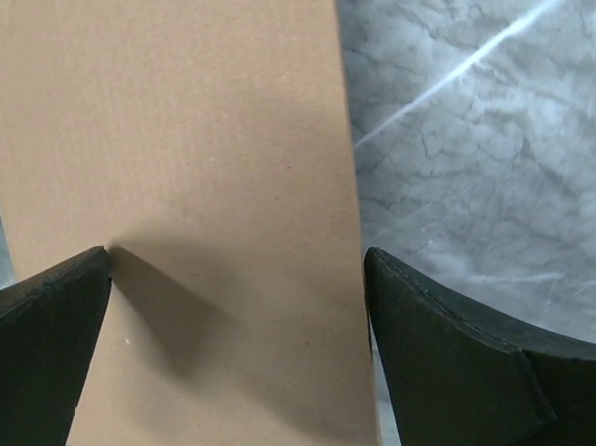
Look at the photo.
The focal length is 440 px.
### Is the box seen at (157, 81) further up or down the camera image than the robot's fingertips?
Up.

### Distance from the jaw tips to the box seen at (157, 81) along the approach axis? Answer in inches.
~1.2 inches.

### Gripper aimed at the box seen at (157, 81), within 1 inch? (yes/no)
No.

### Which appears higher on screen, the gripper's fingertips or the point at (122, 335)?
The gripper's fingertips.

